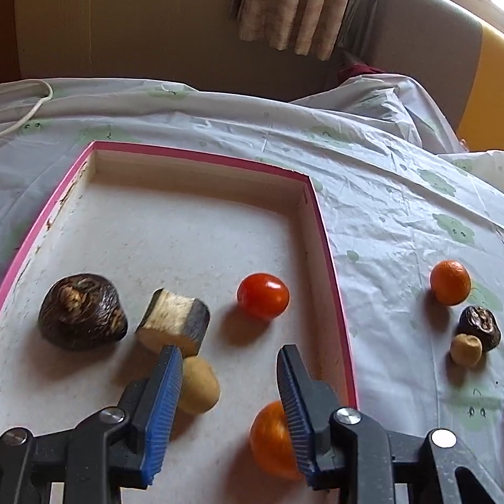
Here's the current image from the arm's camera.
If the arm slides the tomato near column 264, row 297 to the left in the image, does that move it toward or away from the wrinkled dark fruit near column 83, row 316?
Toward.
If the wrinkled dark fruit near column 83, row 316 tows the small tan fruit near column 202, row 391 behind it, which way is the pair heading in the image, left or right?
Left.
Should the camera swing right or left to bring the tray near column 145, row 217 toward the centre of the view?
Left.
